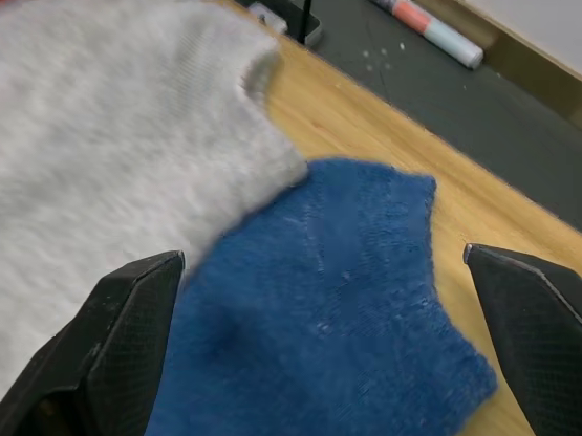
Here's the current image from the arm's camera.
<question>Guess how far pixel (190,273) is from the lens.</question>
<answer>13.4 centimeters.</answer>
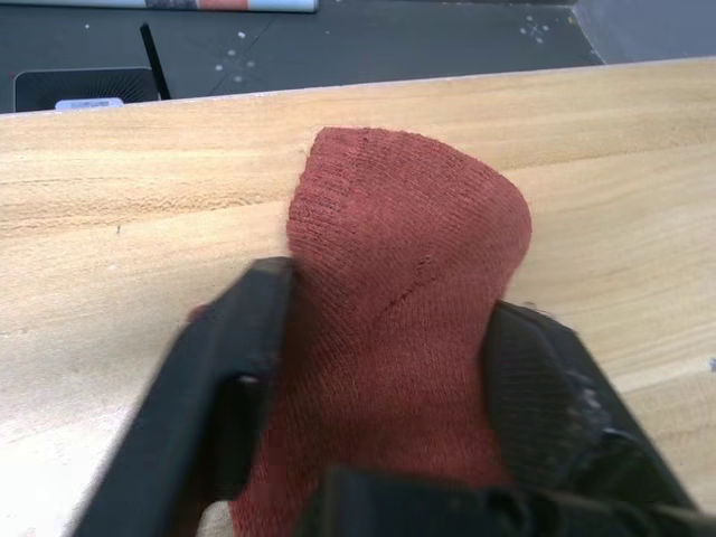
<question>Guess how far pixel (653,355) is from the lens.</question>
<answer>11.2 centimeters.</answer>
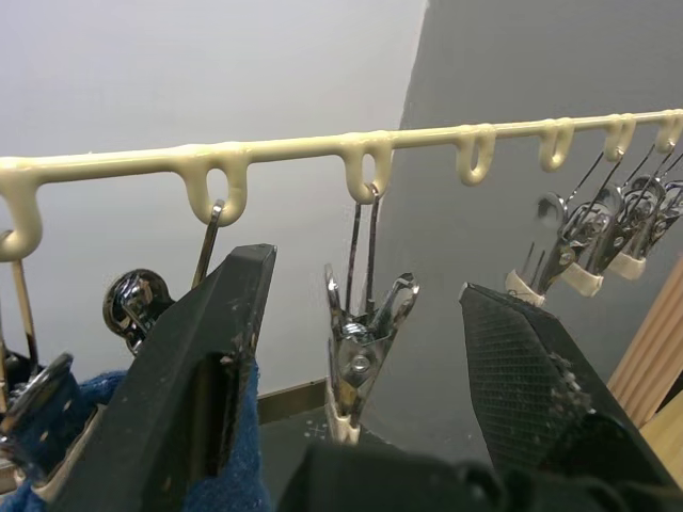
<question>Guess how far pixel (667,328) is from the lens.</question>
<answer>39.2 centimeters.</answer>
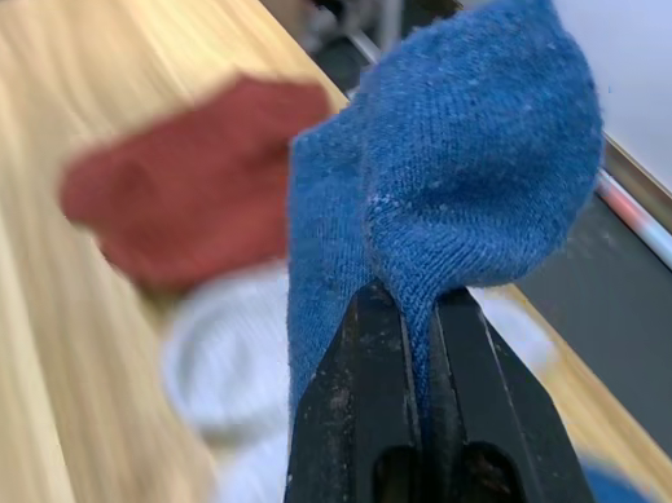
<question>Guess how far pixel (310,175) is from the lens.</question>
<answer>13.2 centimeters.</answer>
